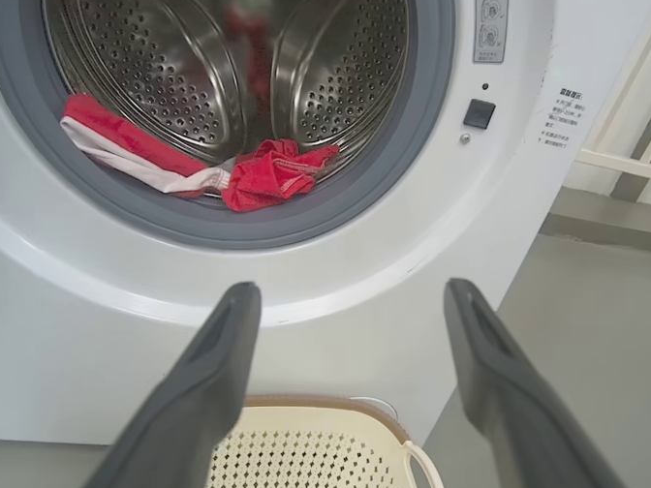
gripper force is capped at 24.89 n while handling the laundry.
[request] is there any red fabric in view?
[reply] yes, there's some in the drum
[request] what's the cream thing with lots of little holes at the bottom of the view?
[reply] it's a laundry basket.
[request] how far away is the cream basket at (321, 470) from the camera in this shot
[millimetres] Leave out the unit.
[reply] 537
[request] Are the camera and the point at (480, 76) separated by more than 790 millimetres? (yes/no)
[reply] No.
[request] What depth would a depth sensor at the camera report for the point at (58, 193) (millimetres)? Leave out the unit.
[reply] 377
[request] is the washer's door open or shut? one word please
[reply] open
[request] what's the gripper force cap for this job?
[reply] the gripper force is capped at 24.89 n.
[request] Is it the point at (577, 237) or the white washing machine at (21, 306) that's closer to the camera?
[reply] white washing machine at (21, 306)
